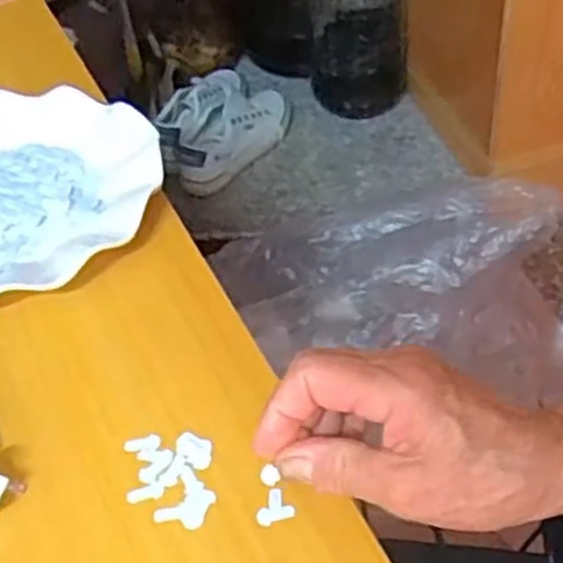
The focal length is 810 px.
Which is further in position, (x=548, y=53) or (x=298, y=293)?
(x=548, y=53)

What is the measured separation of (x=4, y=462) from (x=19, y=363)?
6.4 cm

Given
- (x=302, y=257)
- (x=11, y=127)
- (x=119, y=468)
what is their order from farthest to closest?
(x=302, y=257) → (x=11, y=127) → (x=119, y=468)

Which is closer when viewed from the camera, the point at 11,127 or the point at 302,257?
the point at 11,127

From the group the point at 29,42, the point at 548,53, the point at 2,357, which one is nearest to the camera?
the point at 2,357

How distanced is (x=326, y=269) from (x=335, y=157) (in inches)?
17.76

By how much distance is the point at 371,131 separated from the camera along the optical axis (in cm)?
137.8

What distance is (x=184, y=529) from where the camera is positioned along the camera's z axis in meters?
0.361

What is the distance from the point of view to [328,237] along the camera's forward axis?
934 millimetres

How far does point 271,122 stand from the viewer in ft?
4.485

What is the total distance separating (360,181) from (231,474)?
965 millimetres

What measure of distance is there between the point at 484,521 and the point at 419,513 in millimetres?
27

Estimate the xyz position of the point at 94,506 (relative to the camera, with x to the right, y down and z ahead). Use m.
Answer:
(-0.085, 0.104, 0.374)

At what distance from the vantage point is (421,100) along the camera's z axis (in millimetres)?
1375

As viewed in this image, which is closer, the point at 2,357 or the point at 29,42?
the point at 2,357

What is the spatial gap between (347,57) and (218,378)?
1000mm

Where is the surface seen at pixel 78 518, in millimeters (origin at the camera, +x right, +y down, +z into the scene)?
(-91, 109, 371)

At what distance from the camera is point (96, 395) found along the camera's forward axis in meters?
0.424

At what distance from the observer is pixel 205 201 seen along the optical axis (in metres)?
1.292

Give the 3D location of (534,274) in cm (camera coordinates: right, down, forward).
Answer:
(38.1, -0.9, 118.7)

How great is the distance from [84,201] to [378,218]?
460 mm

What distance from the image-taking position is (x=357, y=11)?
1310 millimetres

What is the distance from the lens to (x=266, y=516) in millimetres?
361
